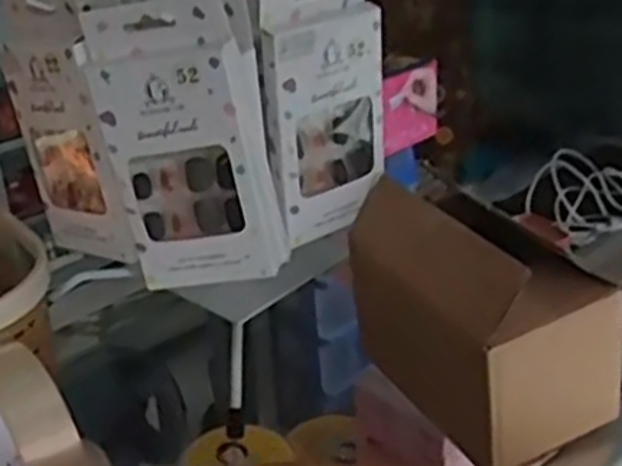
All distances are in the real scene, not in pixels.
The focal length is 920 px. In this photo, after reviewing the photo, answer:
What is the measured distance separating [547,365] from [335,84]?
17.4cm

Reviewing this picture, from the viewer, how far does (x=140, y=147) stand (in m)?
0.438

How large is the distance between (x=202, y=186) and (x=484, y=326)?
148 millimetres

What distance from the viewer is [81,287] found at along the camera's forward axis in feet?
1.985

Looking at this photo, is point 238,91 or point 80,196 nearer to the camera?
point 238,91

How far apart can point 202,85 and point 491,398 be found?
0.645 feet

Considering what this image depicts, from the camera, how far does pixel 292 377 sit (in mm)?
821

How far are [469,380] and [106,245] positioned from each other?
0.197 m

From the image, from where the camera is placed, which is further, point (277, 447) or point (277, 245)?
point (277, 447)

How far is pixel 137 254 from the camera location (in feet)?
1.529

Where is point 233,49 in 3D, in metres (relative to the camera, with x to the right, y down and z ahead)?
(-0.036, -0.085, 0.427)

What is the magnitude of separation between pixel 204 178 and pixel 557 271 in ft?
0.567

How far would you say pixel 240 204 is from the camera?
0.444 metres

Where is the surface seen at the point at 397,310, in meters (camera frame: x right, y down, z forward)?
(0.045, 0.041, 0.488)

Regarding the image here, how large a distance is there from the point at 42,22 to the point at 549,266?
0.277 m

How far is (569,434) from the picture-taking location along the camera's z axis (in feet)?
1.528

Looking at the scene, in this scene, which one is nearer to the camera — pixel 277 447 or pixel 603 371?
pixel 603 371

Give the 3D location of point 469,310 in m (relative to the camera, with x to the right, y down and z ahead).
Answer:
(0.072, 0.035, 0.425)

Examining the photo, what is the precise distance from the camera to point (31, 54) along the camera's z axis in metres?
0.456

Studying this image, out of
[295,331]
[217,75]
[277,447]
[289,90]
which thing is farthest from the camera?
[295,331]

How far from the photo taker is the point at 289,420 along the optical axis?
2.765ft

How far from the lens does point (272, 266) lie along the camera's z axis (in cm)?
46.1

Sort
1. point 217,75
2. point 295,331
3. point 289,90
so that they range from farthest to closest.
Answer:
point 295,331 > point 289,90 > point 217,75
